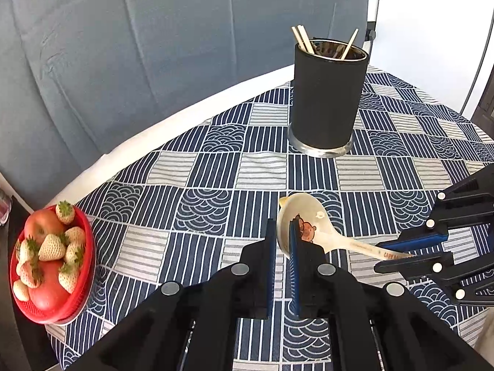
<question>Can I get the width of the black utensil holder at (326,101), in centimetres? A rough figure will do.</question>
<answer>approximately 10 centimetres</answer>
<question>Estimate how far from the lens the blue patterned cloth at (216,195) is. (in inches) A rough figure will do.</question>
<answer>approximately 12 inches</answer>
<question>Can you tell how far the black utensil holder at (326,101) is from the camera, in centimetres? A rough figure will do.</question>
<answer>approximately 29 centimetres</answer>
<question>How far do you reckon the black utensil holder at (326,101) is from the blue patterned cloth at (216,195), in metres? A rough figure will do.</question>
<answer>approximately 0.20 metres</answer>
